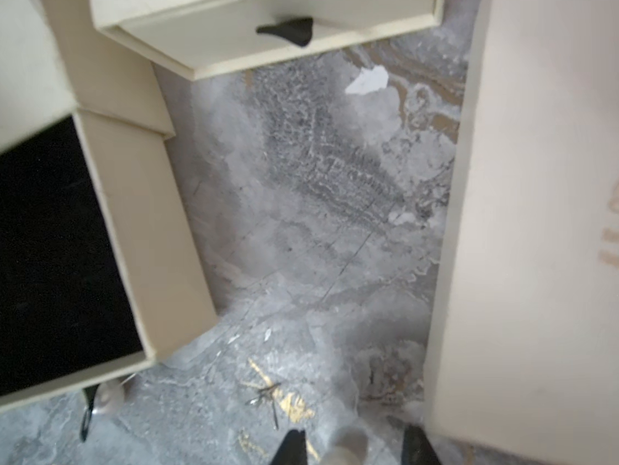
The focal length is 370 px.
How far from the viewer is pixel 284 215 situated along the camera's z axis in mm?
119

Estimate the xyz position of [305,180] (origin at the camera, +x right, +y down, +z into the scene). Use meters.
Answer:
(-0.001, -0.015, 0.116)

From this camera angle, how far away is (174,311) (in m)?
0.106

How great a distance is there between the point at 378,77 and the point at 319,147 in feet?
0.085

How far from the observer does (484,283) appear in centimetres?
6.8

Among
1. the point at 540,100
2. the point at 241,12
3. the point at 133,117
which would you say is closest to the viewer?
the point at 540,100

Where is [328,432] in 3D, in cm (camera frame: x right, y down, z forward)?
(0.7, 6.0, 11.8)

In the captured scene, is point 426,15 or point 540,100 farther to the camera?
point 426,15

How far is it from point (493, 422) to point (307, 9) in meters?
0.095

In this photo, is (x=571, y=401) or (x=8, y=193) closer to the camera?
(x=571, y=401)

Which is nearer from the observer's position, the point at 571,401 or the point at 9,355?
the point at 571,401

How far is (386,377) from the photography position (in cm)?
11.1

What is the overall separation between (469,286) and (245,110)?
8.5 cm

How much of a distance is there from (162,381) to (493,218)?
0.394ft

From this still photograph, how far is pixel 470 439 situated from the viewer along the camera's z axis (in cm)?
7.0

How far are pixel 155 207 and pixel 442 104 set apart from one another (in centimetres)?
8.6

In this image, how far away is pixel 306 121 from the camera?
0.115m

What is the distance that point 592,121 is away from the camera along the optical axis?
2.43 inches

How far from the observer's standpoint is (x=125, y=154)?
107 mm

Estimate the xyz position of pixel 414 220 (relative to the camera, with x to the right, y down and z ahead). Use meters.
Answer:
(0.031, -0.003, 0.106)

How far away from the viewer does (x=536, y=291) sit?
2.59 inches

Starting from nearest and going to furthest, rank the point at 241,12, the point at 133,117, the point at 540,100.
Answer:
1. the point at 540,100
2. the point at 241,12
3. the point at 133,117

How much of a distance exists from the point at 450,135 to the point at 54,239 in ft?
0.390
